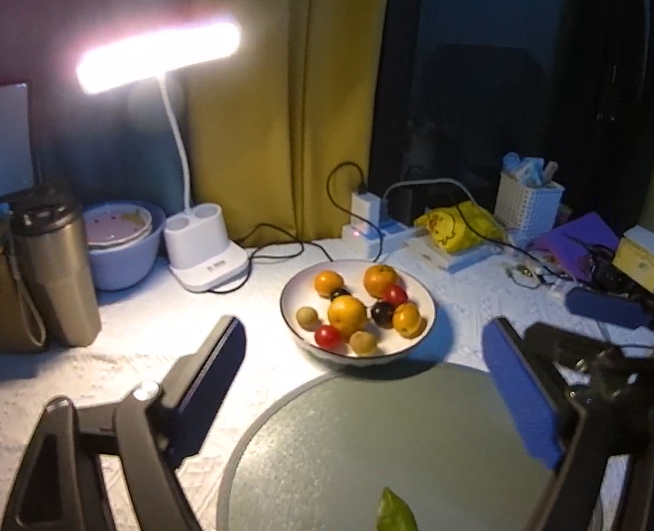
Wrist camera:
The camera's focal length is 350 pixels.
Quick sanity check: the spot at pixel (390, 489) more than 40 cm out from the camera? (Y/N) N
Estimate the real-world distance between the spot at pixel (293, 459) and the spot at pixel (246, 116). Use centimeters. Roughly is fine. approximately 39 cm
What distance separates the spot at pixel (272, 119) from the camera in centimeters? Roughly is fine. approximately 42 cm
